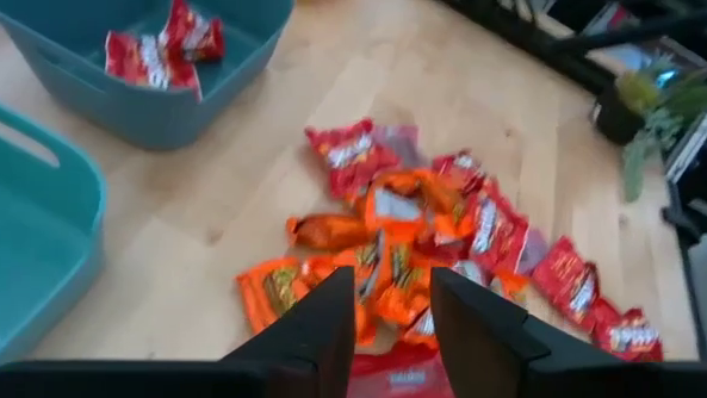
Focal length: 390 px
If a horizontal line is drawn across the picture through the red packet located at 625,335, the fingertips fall above it.
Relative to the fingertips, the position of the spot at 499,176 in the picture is higher.
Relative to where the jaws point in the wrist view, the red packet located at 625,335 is 166 mm down.
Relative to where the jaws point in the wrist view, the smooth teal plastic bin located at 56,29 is 92 mm up.
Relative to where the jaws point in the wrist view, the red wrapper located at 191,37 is 91 mm up.
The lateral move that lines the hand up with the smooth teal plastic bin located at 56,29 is 239 mm left.
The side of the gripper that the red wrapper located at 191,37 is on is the left.
